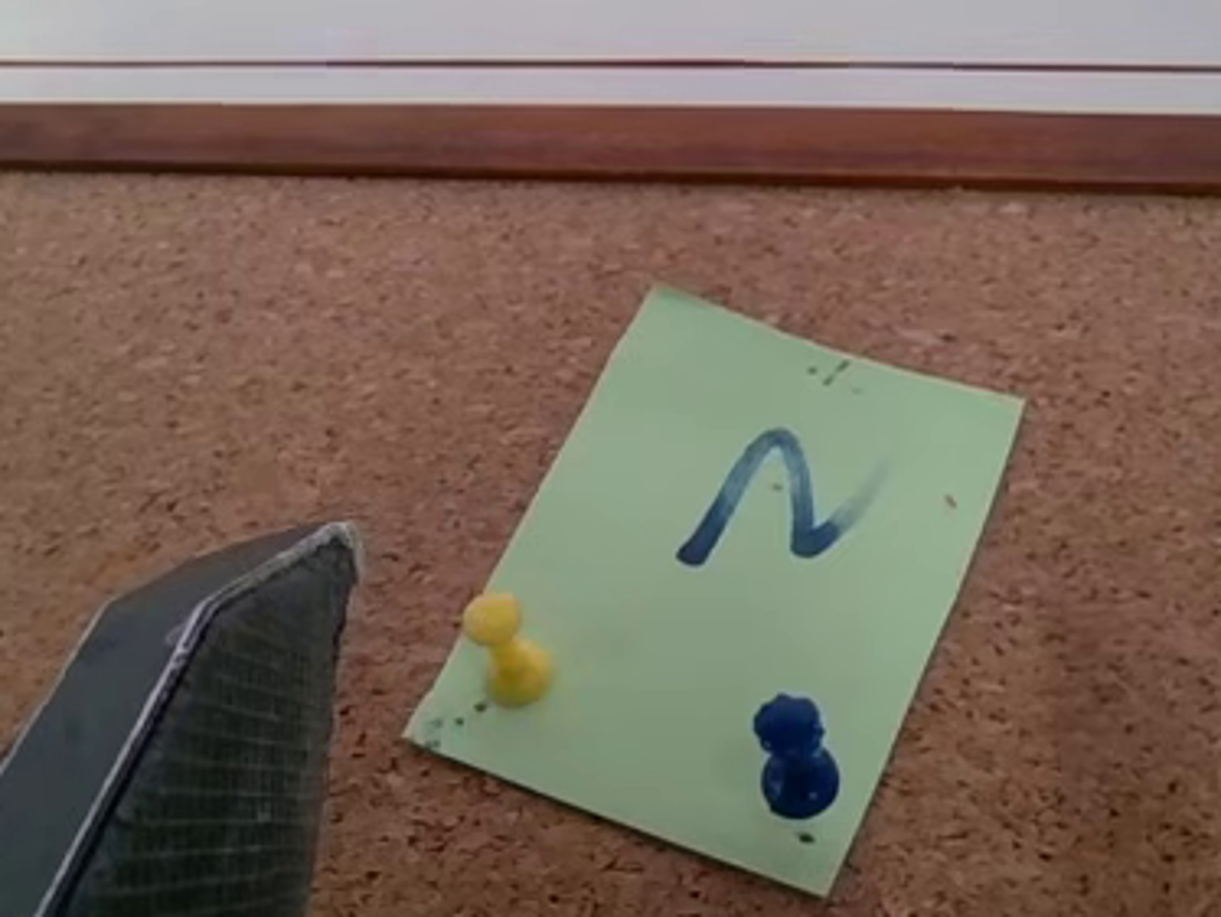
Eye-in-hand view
**Question:** What does the green note near (729,575) measure across?
**Answer:** Around 5.2 cm

**Question:** What's the distance to the green note near (729,575) from the camera position?
**Answer:** Around 15.2 cm

